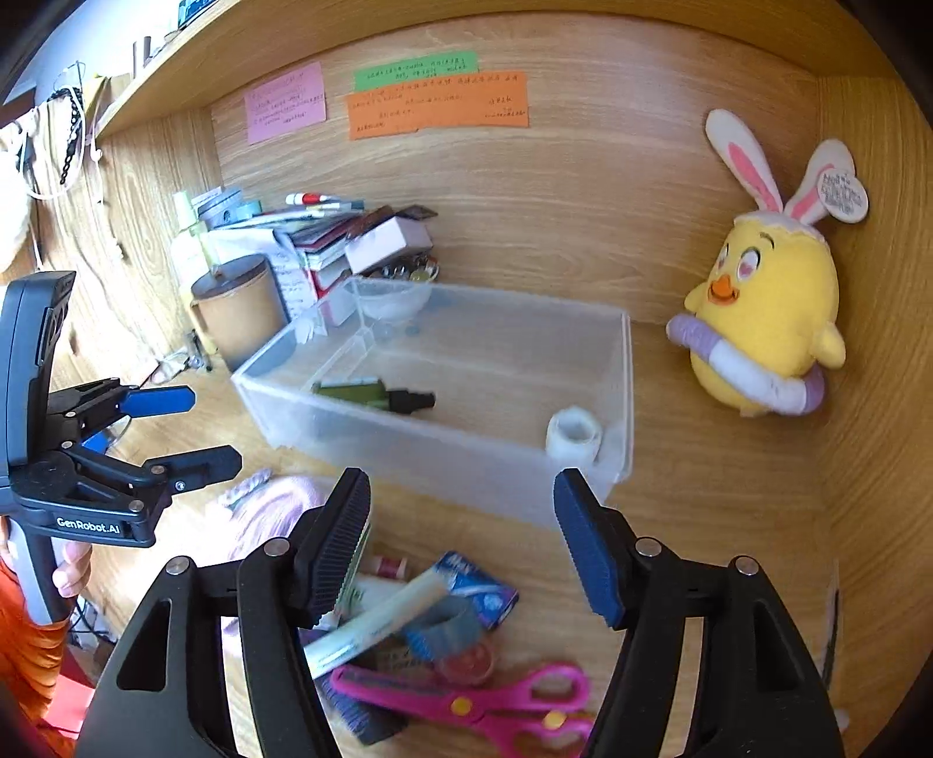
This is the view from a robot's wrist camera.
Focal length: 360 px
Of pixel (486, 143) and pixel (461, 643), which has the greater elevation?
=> pixel (486, 143)
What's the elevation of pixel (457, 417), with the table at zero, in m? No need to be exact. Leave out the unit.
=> 0.00
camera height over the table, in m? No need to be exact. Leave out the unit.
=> 0.21
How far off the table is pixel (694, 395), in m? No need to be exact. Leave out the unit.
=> 0.00
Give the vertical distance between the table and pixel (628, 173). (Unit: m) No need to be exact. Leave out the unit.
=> 0.17
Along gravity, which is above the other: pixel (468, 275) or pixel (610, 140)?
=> pixel (610, 140)
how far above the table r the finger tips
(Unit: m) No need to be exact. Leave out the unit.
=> 0.10
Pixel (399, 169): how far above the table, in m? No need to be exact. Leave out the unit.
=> 0.17
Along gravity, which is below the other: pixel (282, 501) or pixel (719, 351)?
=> pixel (282, 501)
